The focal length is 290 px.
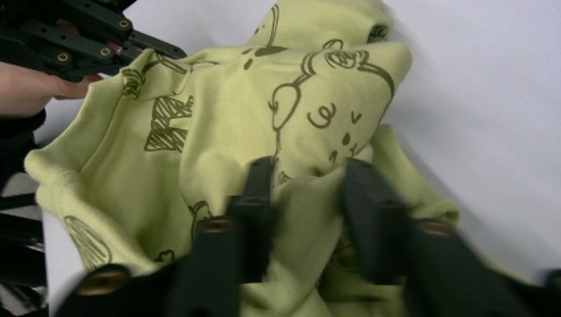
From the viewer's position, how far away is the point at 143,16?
362 mm

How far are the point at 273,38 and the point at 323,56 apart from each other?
0.245ft

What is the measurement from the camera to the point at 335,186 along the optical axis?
0.334 feet

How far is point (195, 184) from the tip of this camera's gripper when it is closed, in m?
0.060

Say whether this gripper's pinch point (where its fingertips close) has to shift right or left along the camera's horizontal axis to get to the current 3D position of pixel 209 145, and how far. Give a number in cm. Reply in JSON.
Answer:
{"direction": "left", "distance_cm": 4.6}

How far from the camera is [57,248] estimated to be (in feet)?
0.826

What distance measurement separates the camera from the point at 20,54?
171 mm

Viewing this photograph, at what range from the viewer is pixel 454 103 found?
172mm

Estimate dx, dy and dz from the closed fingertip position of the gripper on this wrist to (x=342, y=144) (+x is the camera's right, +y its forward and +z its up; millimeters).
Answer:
(15, 1, 12)

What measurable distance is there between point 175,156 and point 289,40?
0.104 m

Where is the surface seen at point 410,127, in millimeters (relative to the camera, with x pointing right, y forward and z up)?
(80, 176, 19)

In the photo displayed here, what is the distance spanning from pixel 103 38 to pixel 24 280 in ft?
1.520

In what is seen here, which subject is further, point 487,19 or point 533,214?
point 487,19

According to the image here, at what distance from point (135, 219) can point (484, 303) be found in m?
0.137

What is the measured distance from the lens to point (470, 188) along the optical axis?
5.98 inches

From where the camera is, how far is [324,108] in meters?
0.113

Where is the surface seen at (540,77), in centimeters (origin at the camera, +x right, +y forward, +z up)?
(14.5, 15.9, 4.5)

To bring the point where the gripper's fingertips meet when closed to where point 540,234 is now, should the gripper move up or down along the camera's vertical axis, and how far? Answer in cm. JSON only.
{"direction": "down", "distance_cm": 2.9}

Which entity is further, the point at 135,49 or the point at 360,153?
the point at 135,49

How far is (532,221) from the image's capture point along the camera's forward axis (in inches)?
5.36

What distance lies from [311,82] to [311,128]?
0.022 metres

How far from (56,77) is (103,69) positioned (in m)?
0.037

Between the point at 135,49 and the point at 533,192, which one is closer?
the point at 533,192

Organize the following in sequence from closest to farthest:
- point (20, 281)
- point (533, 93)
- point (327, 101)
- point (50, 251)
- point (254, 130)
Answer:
point (327, 101)
point (254, 130)
point (533, 93)
point (50, 251)
point (20, 281)

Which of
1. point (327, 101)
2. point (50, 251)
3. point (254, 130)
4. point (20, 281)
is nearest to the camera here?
point (327, 101)

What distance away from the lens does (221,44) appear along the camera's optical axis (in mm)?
283

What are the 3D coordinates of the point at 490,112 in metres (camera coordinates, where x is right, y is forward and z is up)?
(0.119, 0.162, 0.026)
